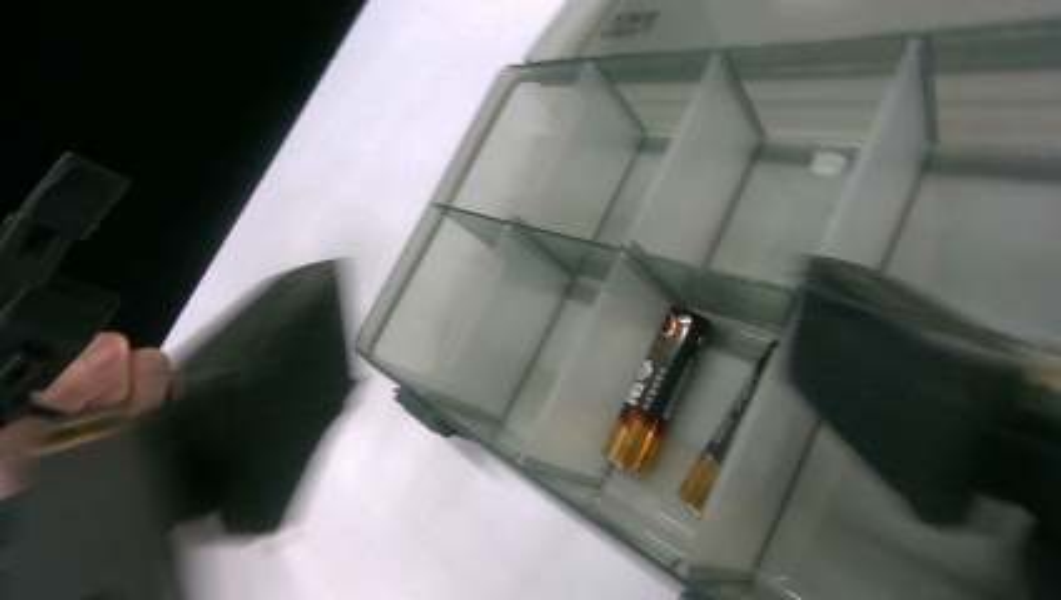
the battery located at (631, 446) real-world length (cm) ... 4.8
